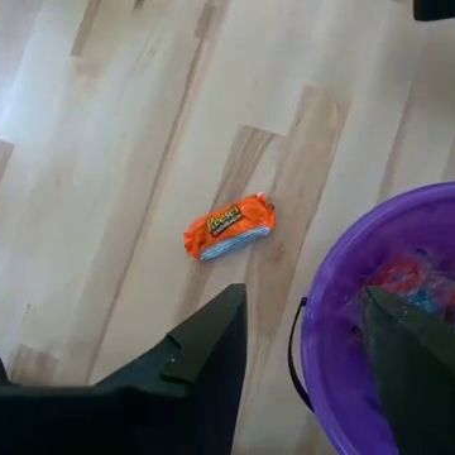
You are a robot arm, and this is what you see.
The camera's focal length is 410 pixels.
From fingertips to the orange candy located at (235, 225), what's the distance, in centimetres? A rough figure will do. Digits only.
23
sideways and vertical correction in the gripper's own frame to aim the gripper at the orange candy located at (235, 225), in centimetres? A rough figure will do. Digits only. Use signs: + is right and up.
(-4, -6)
